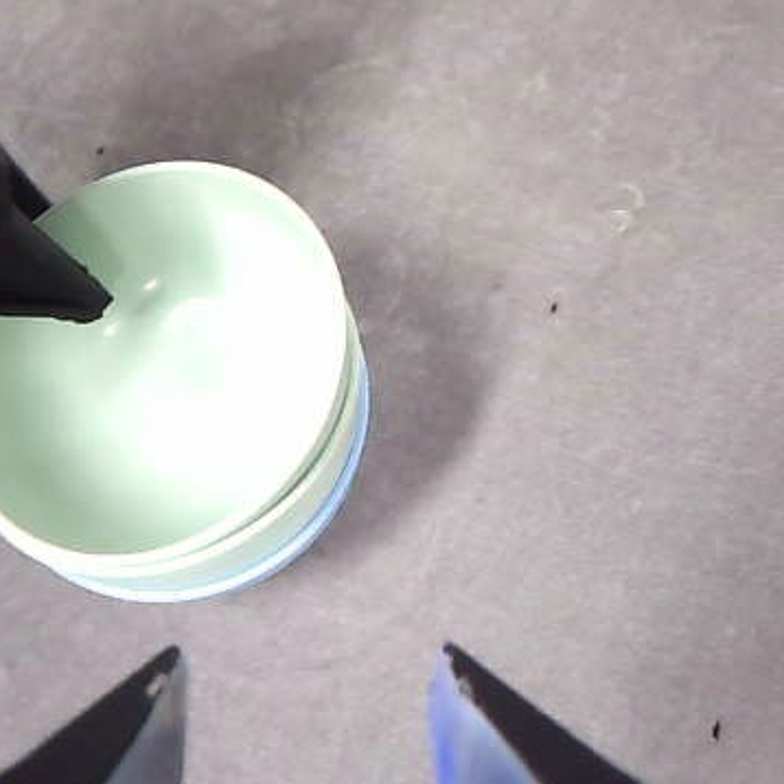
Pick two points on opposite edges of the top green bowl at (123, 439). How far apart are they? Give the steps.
Physical size ≈ 13.8 cm
Opposite edges: (25, 547), (283, 194)
Size in the image = √((283 − 25)² + (547 − 194)²) = 437 px
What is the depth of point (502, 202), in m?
0.405
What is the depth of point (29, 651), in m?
0.377
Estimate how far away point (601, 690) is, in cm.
33.7
